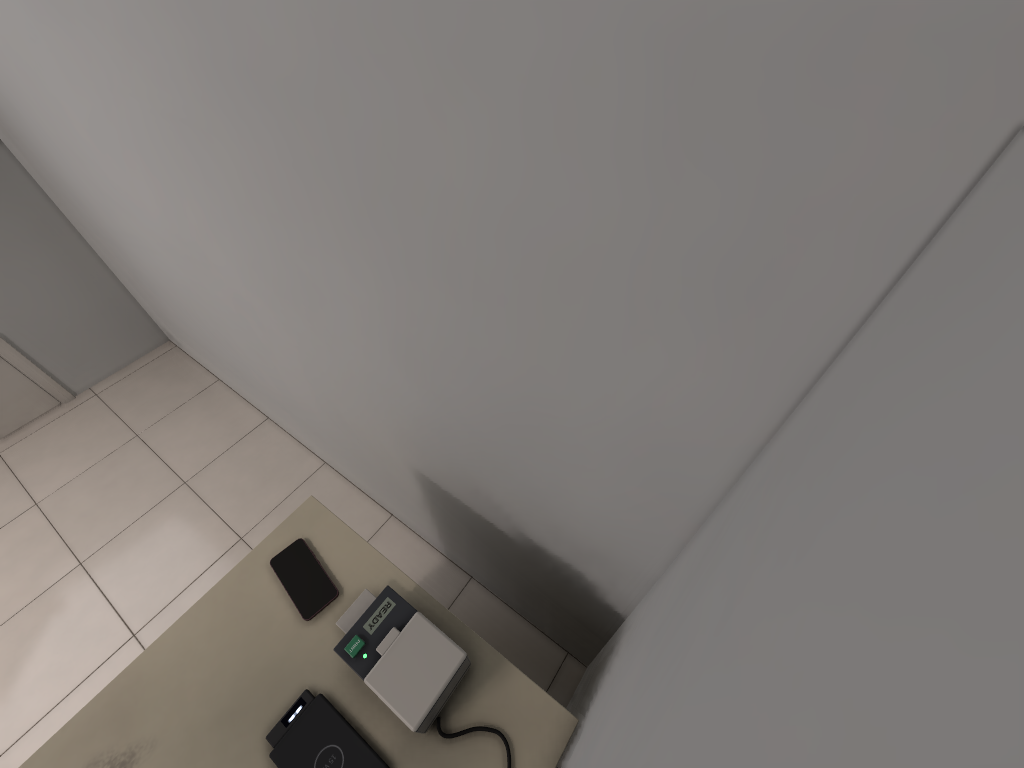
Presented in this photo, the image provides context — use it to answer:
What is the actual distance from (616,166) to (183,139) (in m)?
0.80

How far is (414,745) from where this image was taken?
27.70 inches

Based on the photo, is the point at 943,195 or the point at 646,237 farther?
the point at 646,237

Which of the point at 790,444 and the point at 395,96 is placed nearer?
the point at 790,444

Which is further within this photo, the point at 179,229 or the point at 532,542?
the point at 179,229

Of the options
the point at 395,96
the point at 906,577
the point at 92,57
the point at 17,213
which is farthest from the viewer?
the point at 17,213

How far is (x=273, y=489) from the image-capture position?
6.392 ft

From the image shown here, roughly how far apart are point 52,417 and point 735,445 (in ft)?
10.03

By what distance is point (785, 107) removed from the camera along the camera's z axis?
25.4cm

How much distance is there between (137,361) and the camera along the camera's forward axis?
2.44 m

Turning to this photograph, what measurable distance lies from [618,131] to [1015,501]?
305 millimetres

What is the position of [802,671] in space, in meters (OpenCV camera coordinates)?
(0.091, 0.090, 0.140)

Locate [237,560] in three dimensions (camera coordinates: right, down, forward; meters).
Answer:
(-1.078, 0.693, 1.756)

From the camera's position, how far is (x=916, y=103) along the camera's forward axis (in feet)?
0.73

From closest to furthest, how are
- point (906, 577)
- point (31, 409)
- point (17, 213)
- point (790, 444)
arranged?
point (906, 577)
point (790, 444)
point (17, 213)
point (31, 409)

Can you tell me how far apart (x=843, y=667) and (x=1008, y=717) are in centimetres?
5.5

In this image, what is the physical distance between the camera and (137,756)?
69.9 cm

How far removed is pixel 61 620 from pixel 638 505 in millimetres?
2183

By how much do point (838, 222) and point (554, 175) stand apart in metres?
0.21

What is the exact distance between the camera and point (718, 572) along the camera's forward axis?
331 millimetres

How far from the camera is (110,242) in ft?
5.67

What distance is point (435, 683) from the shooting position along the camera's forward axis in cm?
66.8

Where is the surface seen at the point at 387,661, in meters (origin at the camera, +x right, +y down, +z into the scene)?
(-0.191, 0.427, 0.687)
